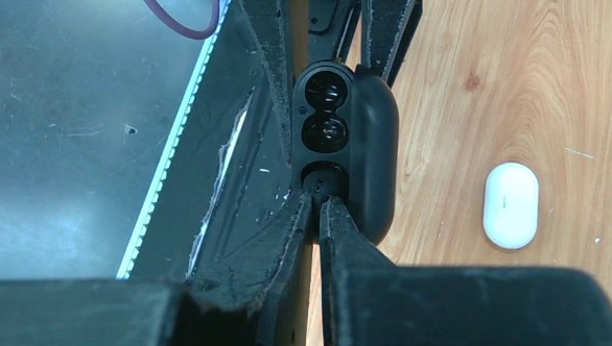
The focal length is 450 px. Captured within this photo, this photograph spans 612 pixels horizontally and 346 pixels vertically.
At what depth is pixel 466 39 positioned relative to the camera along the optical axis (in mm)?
390

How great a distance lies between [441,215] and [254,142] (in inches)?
6.96

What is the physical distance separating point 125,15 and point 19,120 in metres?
0.152

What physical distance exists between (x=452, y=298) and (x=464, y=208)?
0.354 metres

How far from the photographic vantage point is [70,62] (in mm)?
470

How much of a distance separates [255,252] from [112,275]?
14.47 inches

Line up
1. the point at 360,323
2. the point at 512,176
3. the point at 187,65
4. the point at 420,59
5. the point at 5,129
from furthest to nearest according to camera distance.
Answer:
the point at 5,129, the point at 187,65, the point at 420,59, the point at 512,176, the point at 360,323

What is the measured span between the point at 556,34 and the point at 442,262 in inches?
8.78

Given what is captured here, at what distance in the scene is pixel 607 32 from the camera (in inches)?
14.34

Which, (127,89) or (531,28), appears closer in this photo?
(531,28)

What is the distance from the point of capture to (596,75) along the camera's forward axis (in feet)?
1.181

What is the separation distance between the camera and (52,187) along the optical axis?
447 millimetres

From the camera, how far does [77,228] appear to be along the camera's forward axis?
17.05 inches

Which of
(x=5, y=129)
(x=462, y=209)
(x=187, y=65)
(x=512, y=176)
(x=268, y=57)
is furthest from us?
(x=5, y=129)

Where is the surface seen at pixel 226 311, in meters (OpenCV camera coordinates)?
(-0.008, 0.013, 0.045)

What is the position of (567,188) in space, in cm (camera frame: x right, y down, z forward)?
(21.3, 1.2, 35.0)

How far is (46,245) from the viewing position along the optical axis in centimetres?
43.7

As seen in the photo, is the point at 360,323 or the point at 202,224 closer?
the point at 360,323

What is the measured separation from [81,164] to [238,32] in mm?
197

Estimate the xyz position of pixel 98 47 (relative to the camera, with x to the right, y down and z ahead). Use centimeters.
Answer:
(-21.2, -13.0, 46.7)

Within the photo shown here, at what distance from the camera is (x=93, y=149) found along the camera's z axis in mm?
445

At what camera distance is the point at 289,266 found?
92 mm

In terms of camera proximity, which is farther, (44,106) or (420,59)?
(44,106)
